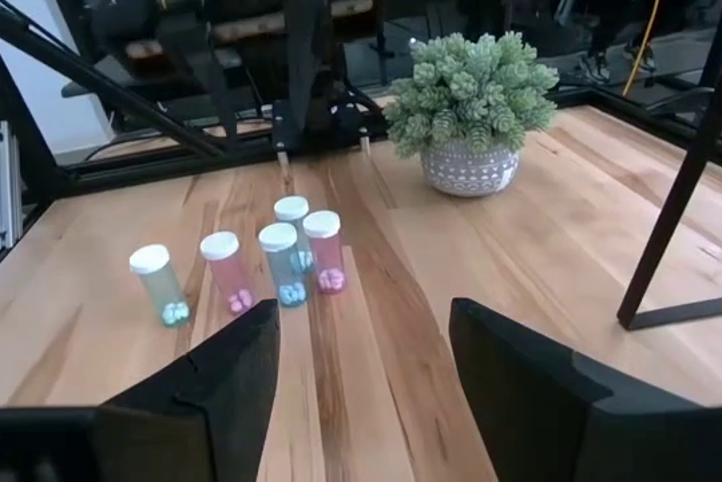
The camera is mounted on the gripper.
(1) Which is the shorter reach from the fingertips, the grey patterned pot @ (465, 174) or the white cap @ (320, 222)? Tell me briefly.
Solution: Closest is the white cap.
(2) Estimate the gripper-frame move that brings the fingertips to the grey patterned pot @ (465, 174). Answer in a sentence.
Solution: Shift 4.4 inches to the right, 1.1 inches down and 11.7 inches forward.
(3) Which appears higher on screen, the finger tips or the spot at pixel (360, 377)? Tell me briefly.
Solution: The finger tips are higher in the photo.
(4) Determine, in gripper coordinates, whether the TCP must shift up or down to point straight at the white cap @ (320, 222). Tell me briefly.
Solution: Move down.
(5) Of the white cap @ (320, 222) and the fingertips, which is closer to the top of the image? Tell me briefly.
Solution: The white cap @ (320, 222) is closer to the top edge than the fingertips.
